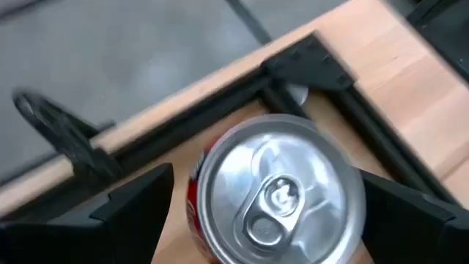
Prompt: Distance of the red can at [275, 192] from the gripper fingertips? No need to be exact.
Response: Approx. 3 centimeters.

